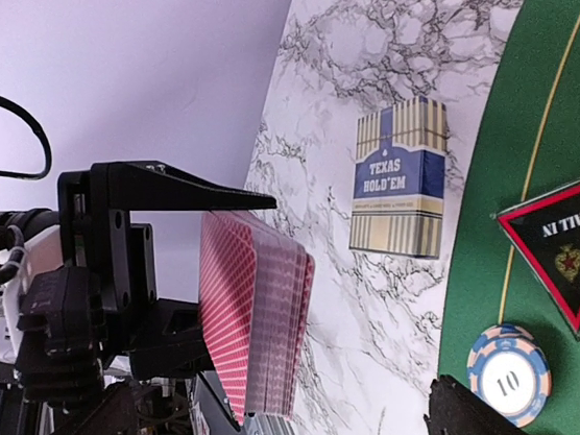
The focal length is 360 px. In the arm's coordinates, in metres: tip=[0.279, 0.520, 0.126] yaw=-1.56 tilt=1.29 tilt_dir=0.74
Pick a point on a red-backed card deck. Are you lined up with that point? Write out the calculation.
Red-backed card deck: pixel (283, 267)
Where the gripper would land if it went straight down: (486, 369)
Error right in the image ≈ 0.004 m
Error up in the image ≈ 0.040 m
Image right, in the arm's axes = (cos(yaw), sin(yaw)) = (cos(-1.56), sin(-1.56)) = (0.011, -1.000)
Image up, in the arm's axes = (-sin(yaw), cos(yaw)) = (1.000, 0.011)
Move = error right × image right + error up × image up = 0.004 × (0.011, -1.000) + 0.040 × (1.000, 0.011) = (0.040, -0.004) m
Goal = tip + move = (0.279, 0.520) + (0.040, -0.004) = (0.319, 0.516) m
Distance to move = √(0.040² + (-0.004)²) = 0.040 m
Lined up (within 0.02 m)? 0.040 ≥ 0.02, so no
